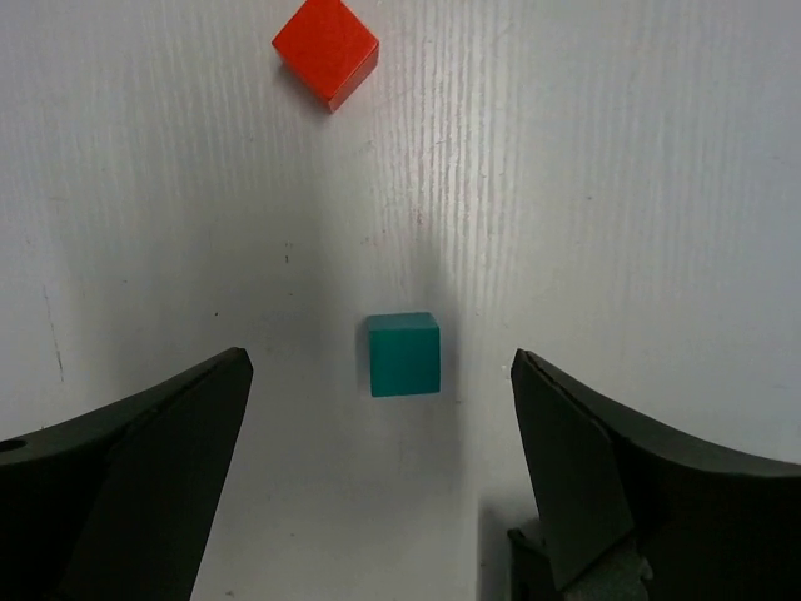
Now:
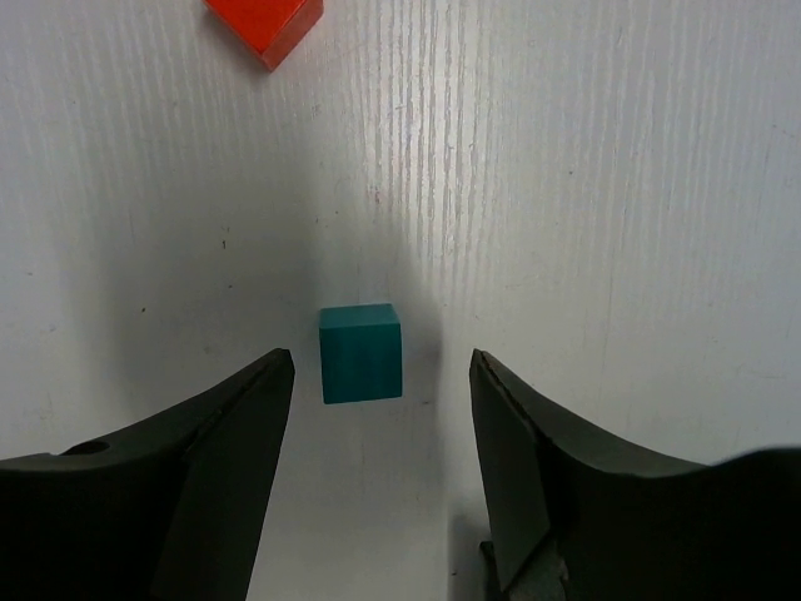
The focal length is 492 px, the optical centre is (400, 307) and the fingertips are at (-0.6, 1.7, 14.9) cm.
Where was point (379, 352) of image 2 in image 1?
[419, 353]
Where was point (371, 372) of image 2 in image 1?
[412, 370]
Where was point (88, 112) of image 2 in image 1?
[181, 147]
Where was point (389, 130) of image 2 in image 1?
[431, 162]
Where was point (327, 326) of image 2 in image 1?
[375, 329]
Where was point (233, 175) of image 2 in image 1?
[297, 200]
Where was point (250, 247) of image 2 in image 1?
[309, 261]
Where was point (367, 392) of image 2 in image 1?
[409, 387]
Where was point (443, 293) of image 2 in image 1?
[476, 303]
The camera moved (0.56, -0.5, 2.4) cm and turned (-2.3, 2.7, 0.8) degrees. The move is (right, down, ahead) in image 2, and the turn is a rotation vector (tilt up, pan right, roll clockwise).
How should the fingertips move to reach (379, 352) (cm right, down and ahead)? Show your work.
Same point in image 1: (419, 353)
Lens distortion: small
With the camera's turn undone = (419, 353) rotated by (2.3, -2.7, -0.8) degrees = (396, 333)
Parallax in y = 333 − 352 = -19 px
Pixels from centre = 333 − 307 = 26 px
Depth = (focal length × move down − pixels from centre × move ahead) / parallax = (492 × (-0.5) − 26 × 2.4) / (-19) = (-246 − 62.4) / (-19) = -308.4 / (-19) = 16.2 cm
Right of the camera = (x − centre x) × depth / focal length = (379 − 400) × 16.2 / 492 = -0.7 cm
Down from the camera = (y − centre y) × depth / focal length = (352 − 307) × 16.2 / 492 = 1.5 cm
From the fingertips = (right, down, depth) − fingertips = (-0.7, 1.5, 16.2) − (-0.6, 1.7, 14.9) = (-0.1, -0.2, 1.3) cm
Would the fingertips close on that exact spot? maybe
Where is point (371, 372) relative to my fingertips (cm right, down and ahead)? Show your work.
Same point in image 1: (412, 370)
Lens distortion: small
With the camera's turn undone = (412, 370) rotated by (2.3, -2.7, -0.8) degrees = (390, 350)
Parallax in y = 350 − 372 = -22 px
Pixels from centre = 350 − 307 = 43 px
Depth = (focal length × move down − pixels from centre × move ahead) / parallax = (492 × (-0.5) − 43 × 2.4) / (-22) = (-246 − 103.2) / (-22) = -349.2 / (-22) = 15.9 cm
Right of the camera = (x − centre x) × depth / focal length = (371 − 400) × 15.9 / 492 = -0.9 cm
Down from the camera = (y − centre y) × depth / focal length = (372 − 307) × 15.9 / 492 = 2.1 cm
From the fingertips = (right, down, depth) − fingertips = (-0.9, 2.1, 15.9) − (-0.6, 1.7, 14.9) = (-0.3, 0.4, 1.0) cm
Would the fingertips close on that exact spot? maybe
